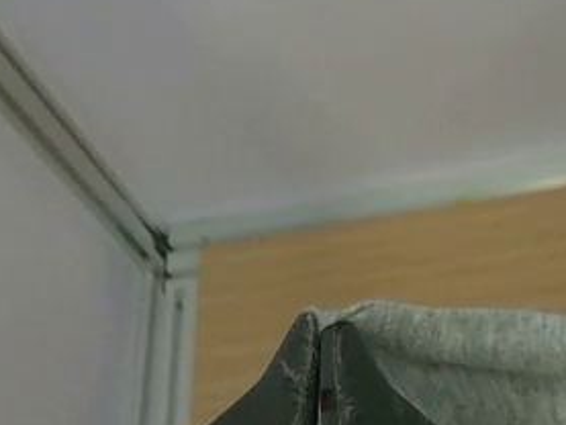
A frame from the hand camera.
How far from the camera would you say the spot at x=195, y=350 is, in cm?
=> 69.4 cm
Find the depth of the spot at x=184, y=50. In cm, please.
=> 59.8 cm
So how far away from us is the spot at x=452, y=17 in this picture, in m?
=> 0.567 m
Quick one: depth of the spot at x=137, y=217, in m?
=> 0.762 m
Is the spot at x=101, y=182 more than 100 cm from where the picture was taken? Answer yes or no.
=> no
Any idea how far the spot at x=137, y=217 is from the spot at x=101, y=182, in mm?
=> 68 mm
